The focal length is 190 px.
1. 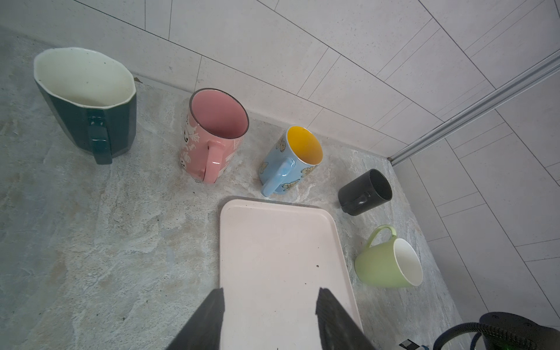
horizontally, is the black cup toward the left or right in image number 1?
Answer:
Right
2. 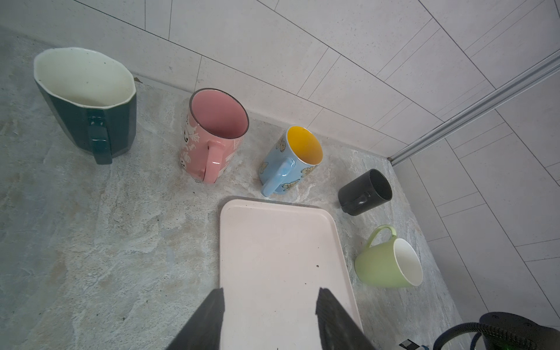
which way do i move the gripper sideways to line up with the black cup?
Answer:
Right
